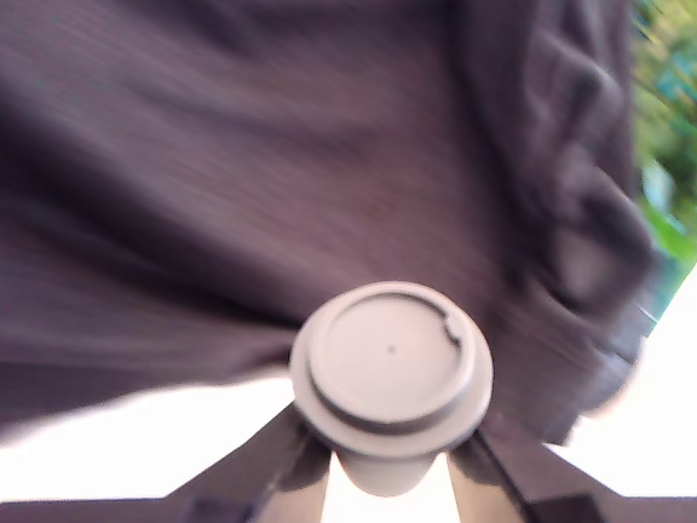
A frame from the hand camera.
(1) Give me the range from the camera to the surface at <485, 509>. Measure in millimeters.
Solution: It's roughly 92 millimeters from the lens.
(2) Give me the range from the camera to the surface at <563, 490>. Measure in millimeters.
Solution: It's roughly 78 millimeters from the lens.
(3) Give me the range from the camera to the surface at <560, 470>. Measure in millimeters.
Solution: It's roughly 84 millimeters from the lens.
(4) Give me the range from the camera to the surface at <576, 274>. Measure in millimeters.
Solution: It's roughly 325 millimeters from the lens.
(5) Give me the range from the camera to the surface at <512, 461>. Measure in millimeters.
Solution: It's roughly 87 millimeters from the lens.
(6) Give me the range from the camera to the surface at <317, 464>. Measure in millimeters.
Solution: It's roughly 108 millimeters from the lens.
